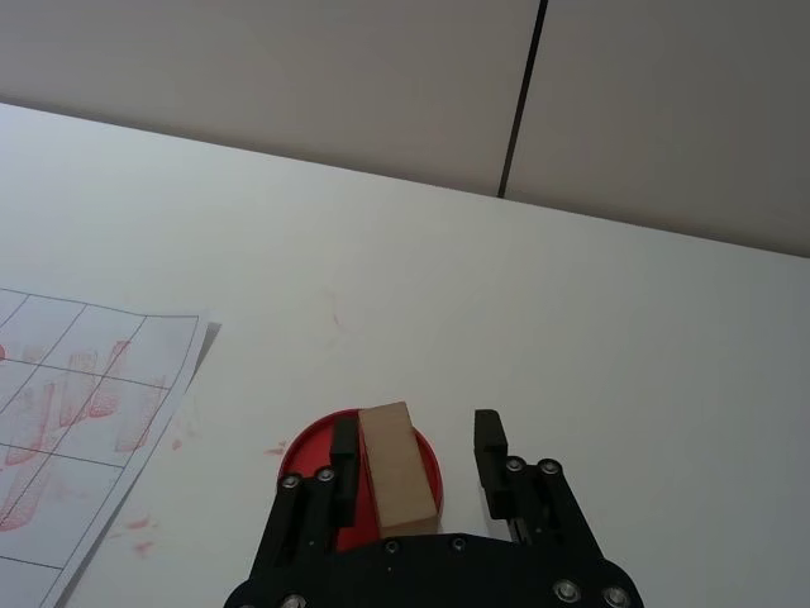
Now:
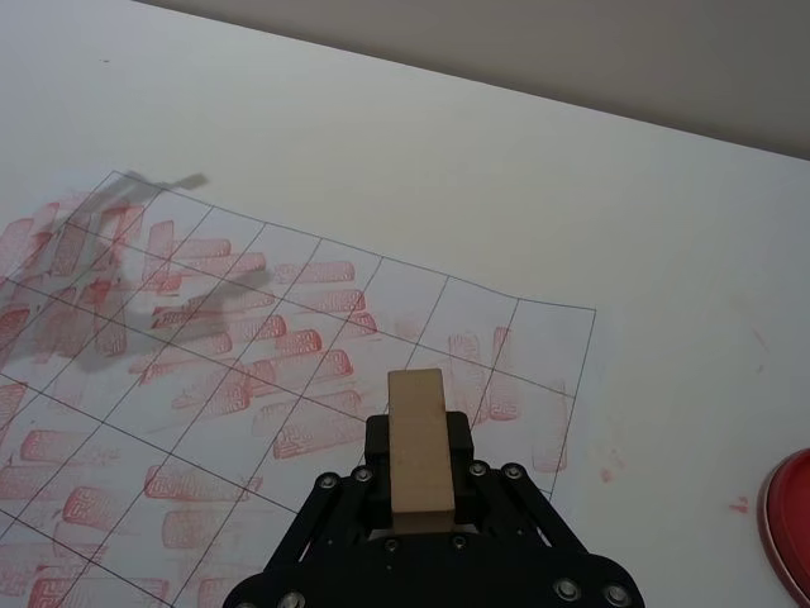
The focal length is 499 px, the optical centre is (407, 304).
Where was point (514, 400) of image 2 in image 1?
[116, 398]
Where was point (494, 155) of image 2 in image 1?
[154, 205]
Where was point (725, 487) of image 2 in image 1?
[271, 439]
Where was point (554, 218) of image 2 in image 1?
[190, 252]
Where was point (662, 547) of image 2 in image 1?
[204, 491]
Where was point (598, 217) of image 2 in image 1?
[228, 248]
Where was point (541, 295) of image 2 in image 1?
[162, 314]
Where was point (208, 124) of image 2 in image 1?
out of view
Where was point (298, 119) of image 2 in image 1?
out of view
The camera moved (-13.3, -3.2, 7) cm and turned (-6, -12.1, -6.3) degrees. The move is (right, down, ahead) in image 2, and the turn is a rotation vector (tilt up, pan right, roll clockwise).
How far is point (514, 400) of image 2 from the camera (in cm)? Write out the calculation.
Match in image 1: (116, 398)
Lens distortion: small
Without the rotation = (116, 398) rotated by (6, 12.1, 6.3) degrees = (241, 315)
Shift in x = 241 − 514 = -273 px
Pixels from centre = 241 − 407 = -166 px
Depth = (focal length × move right − pixels from centre × move ahead) ÷ shift = (499 × (-13.3) − (-166) × 7) ÷ (-273) = (-6636.7 − (-1162)) ÷ (-273) = -5474.7 ÷ (-273) = 20.1 cm
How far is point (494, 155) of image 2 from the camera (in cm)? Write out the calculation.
Match in image 1: (154, 205)
Lens distortion: small
Without the rotation = (154, 205) rotated by (6, 12.1, 6.3) degrees = (284, 139)
Shift in x = 284 − 494 = -210 px
Pixels from centre = 284 − 407 = -123 px
Depth = (focal length × move right − pixels from centre × move ahead) ÷ shift = (499 × (-13.3) − (-123) × 7) ÷ (-210) = (-6636.7 − (-861)) ÷ (-210) = -5775.7 ÷ (-210) = 27.5 cm
